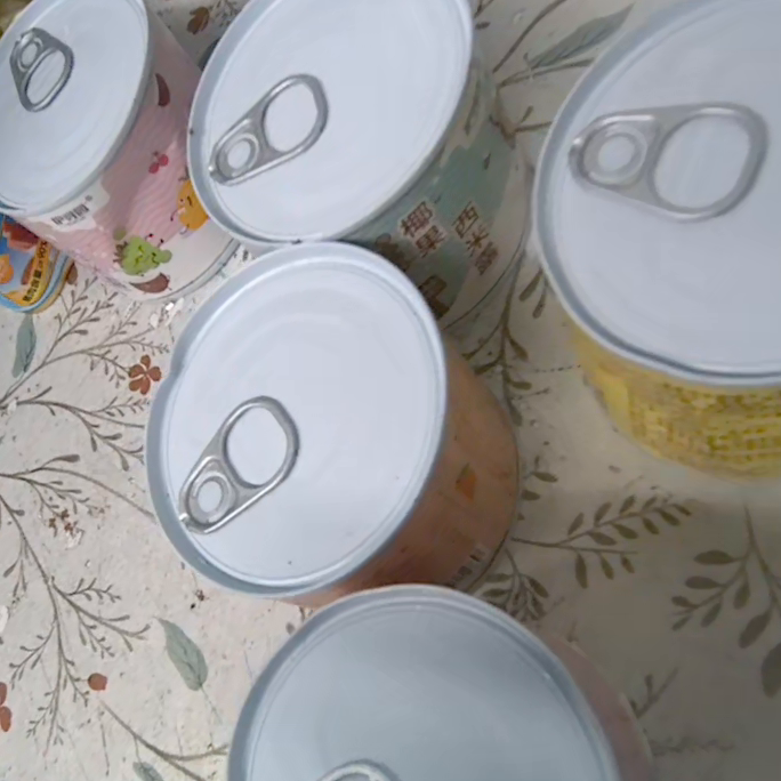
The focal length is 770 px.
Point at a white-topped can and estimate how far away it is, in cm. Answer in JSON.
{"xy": [329, 444], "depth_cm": 16.2}
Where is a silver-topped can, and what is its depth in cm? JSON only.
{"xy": [443, 763], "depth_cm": 13.7}
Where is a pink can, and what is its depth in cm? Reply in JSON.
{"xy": [85, 93], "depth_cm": 22.7}
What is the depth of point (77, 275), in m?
0.303
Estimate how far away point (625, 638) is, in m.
0.181
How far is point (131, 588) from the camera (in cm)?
25.6
